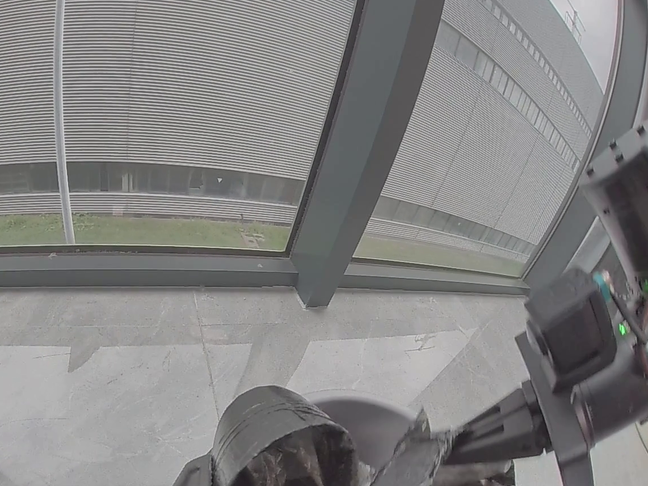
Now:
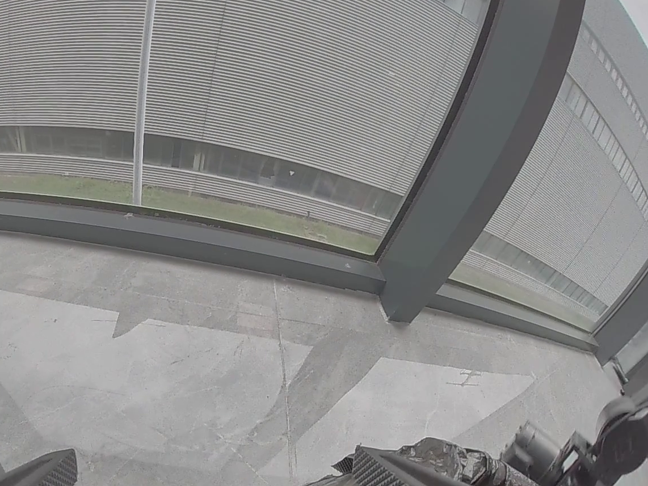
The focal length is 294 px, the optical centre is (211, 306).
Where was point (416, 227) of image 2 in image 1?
[314, 220]
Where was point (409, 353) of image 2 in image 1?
[329, 333]
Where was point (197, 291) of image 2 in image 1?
[123, 315]
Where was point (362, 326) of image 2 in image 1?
[281, 317]
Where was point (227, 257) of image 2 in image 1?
[147, 278]
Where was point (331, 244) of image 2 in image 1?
[242, 249]
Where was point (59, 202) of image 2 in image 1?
out of view
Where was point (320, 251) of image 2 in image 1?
[232, 257]
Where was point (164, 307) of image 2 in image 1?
[95, 334]
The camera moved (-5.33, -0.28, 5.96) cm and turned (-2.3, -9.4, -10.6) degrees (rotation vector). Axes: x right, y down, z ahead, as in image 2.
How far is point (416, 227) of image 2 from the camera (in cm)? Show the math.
In image 1: (314, 220)
Lens distortion: too large to triangulate
Depth ≈ 52.3 cm
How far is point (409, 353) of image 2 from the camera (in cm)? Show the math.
In image 1: (329, 333)
Lens distortion: too large to triangulate
Depth ≈ 53.1 cm
